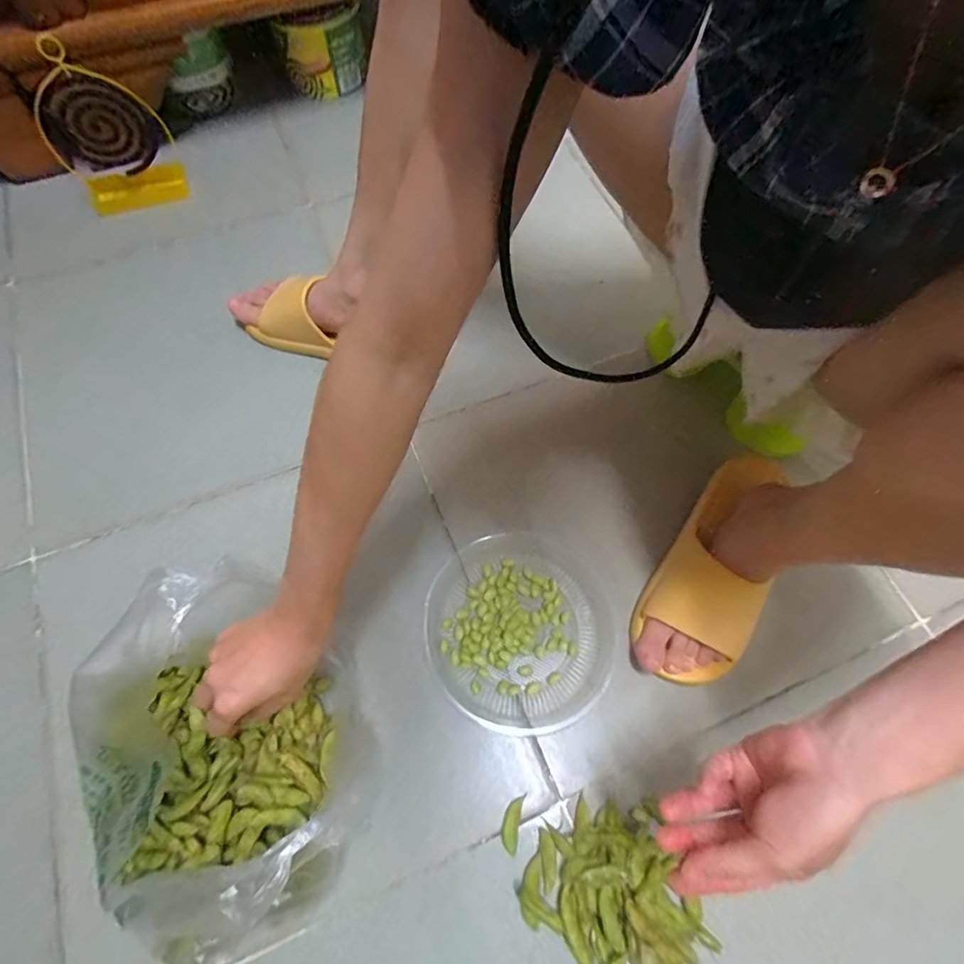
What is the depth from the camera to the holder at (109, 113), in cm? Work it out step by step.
Edges: (38, 32), (175, 202)
Physical size across the view ≈ 27.7 cm
Apparent size = √((175 − 38)² + (202 − 32)²) = 218 px
Focal length ≈ 510 px
Depth = focal length × physical size / apparent size = 510 × 27.7 / 218 = 64.8 cm
